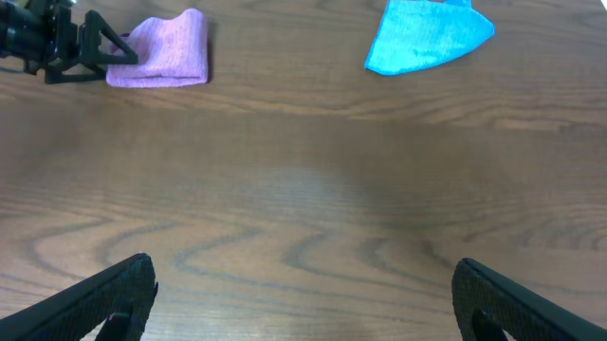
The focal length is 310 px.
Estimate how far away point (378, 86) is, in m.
0.494
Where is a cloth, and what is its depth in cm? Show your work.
Location: (431, 31)
Edges: (376, 37), (488, 37)
Size in pixels = 488 - 376 = 112 px
Real size ≈ 18.3 cm
Distance from the camera = focal length · real size / size in pixels = 310 · 18.3 / 112 = 50.7 cm
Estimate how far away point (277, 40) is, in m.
0.536
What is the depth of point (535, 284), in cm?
36.8
